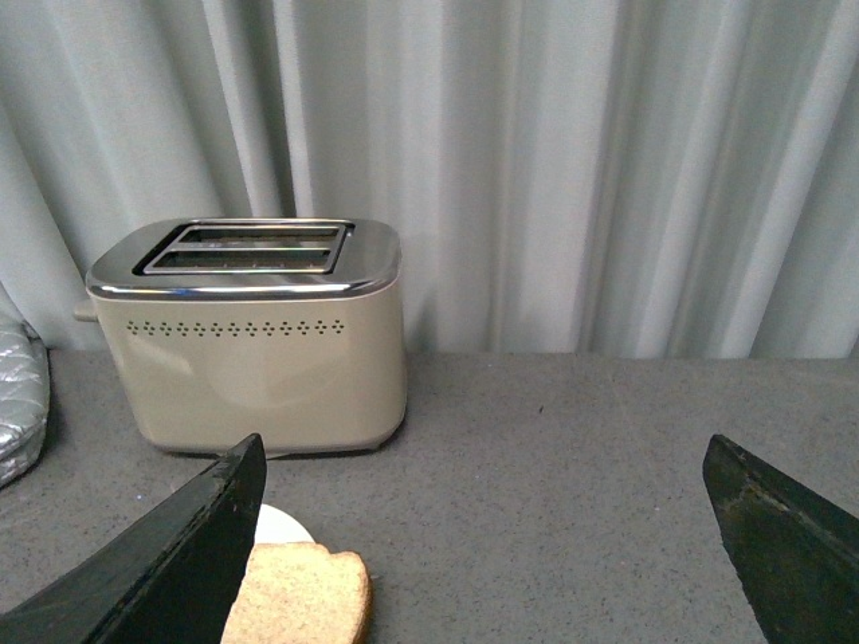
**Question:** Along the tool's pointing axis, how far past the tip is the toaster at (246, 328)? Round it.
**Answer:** Around 28 cm forward.

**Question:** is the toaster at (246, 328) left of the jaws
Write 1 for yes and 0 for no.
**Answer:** 1

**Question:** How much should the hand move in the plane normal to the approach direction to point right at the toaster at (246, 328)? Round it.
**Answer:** Move the gripper 15 cm left and 14 cm down.

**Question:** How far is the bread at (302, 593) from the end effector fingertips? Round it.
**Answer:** roughly 31 cm

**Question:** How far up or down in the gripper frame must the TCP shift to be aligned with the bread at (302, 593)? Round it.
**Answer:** The up/down move of the end effector in its own frame that lines it up with the bread at (302, 593) is 26 cm down.

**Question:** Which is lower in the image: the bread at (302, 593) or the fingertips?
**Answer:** The bread at (302, 593) is lower in the image.

